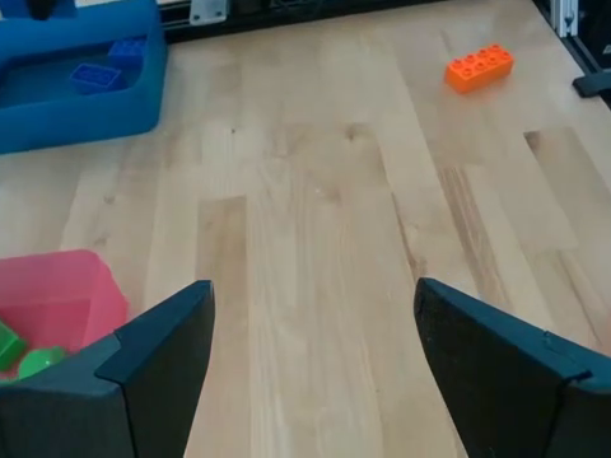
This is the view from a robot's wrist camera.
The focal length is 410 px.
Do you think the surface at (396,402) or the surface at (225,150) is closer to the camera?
the surface at (396,402)
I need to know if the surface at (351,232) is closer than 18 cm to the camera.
no
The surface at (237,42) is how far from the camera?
approximately 55.5 cm
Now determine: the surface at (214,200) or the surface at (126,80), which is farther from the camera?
the surface at (126,80)
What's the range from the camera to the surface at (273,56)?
approximately 53.1 cm
